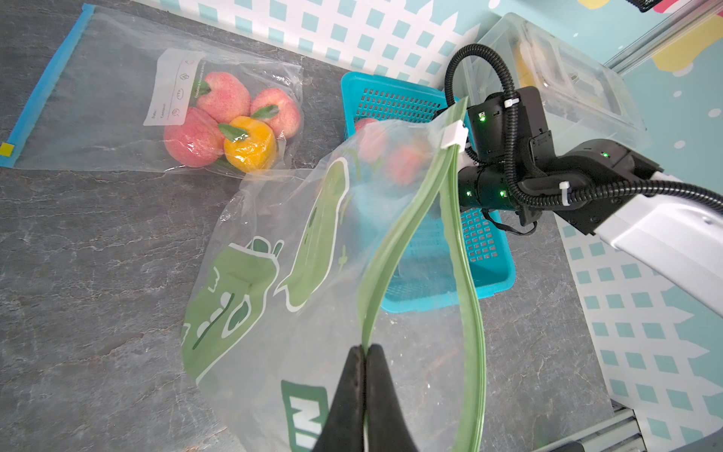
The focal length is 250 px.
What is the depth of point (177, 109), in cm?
32.4
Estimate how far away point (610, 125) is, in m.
0.506
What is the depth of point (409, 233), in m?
0.092
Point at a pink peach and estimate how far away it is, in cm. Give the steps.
Position in the image: (284, 119)
Opposite edges: (268, 124), (290, 97)
Size in pixels = √((290 − 268)² + (124 − 97)²) = 35 px
Physical size ≈ 5.5 cm
Distance = focal length × physical size ÷ size in pixels = 250 × 5.5 ÷ 35 = 39.3 cm
